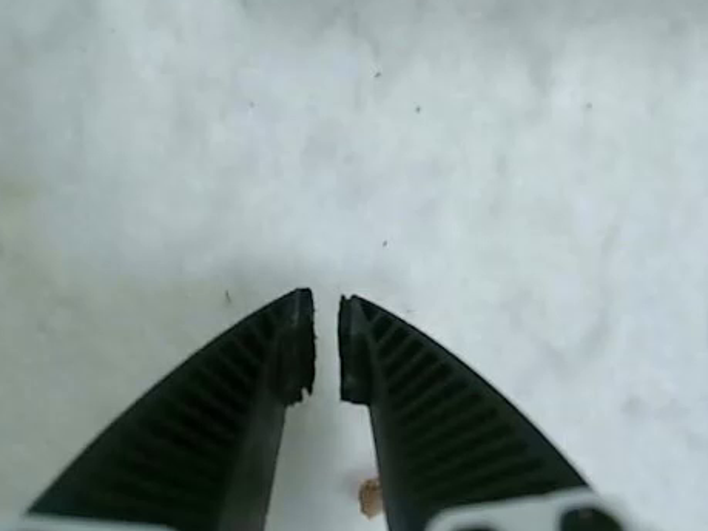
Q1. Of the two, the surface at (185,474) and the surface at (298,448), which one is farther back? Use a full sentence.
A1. Of the surface at (185,474) and the surface at (298,448), the one sitting further away is the surface at (298,448).

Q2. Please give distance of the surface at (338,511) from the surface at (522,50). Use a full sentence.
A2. The 3D distance between the surface at (338,511) and the surface at (522,50) comes to 0.098 meters.

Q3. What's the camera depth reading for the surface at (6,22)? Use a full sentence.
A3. The surface at (6,22) sits 0.146 meters from the camera.

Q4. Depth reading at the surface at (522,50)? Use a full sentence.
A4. The range from the camera to the surface at (522,50) is 0.139 meters.

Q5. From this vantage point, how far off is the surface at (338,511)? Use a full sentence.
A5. The camera is separated from the surface at (338,511) by 0.136 meters.

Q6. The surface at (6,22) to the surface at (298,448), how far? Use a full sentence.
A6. The distance separating the surface at (6,22) and the surface at (298,448) is roughly 0.106 meters.

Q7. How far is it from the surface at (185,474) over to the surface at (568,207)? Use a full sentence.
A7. The real-world distance between the surface at (185,474) and the surface at (568,207) is approximately 0.088 meters.

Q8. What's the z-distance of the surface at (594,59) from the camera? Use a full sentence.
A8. Looking through the camera, the surface at (594,59) is about 0.138 meters away.

